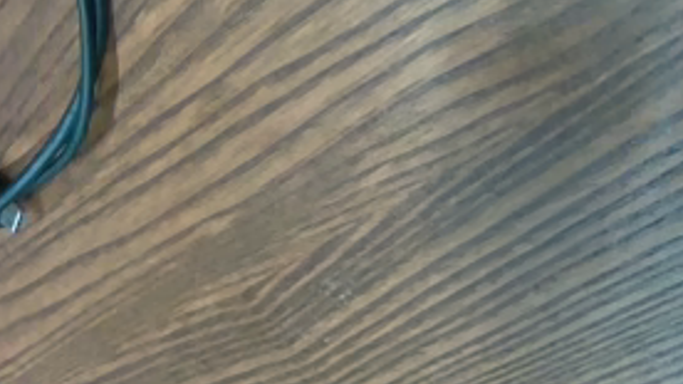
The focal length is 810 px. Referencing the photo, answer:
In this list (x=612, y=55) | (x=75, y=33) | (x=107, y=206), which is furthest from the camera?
(x=107, y=206)

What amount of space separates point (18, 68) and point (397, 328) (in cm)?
12.9

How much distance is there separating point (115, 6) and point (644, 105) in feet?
0.432

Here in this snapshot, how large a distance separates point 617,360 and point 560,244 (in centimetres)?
3.1

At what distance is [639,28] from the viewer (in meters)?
0.145

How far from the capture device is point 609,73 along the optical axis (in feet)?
0.498

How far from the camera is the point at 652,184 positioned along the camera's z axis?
157mm

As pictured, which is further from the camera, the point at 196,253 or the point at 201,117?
the point at 196,253

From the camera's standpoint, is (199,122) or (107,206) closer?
(199,122)

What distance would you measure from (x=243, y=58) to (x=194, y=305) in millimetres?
83

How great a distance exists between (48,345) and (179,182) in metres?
0.102

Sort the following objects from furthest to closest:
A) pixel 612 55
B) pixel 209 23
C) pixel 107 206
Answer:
1. pixel 107 206
2. pixel 209 23
3. pixel 612 55

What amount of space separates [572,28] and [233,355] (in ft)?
0.468

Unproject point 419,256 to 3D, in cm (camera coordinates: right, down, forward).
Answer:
(1.9, 1.5, 19.4)

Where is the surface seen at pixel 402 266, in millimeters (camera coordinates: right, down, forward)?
(15, 18, 198)

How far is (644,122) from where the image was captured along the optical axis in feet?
0.500

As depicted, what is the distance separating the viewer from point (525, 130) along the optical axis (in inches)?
6.53

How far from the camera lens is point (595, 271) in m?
0.172

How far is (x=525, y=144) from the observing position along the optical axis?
167 mm

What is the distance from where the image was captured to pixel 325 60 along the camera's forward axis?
0.183 m

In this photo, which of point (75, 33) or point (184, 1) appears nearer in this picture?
point (184, 1)

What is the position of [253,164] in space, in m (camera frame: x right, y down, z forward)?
(-0.022, -0.007, 0.207)

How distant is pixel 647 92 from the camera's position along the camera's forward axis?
15.0 centimetres
